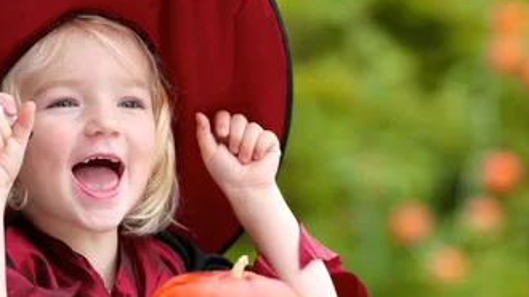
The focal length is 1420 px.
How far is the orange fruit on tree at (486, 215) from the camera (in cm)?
460.9
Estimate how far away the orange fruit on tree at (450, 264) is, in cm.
452.0
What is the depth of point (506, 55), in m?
4.586
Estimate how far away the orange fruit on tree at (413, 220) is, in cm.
447.3
